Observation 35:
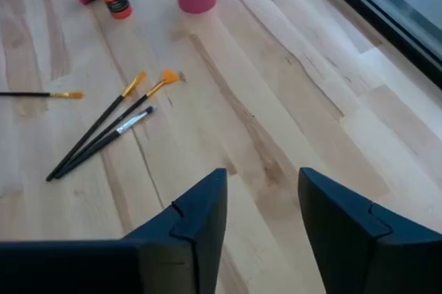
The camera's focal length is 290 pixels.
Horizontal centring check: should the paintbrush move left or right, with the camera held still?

Right

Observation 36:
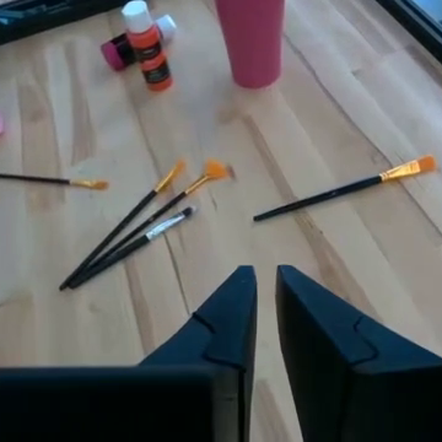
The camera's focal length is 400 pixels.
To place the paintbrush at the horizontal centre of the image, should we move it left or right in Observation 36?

Left

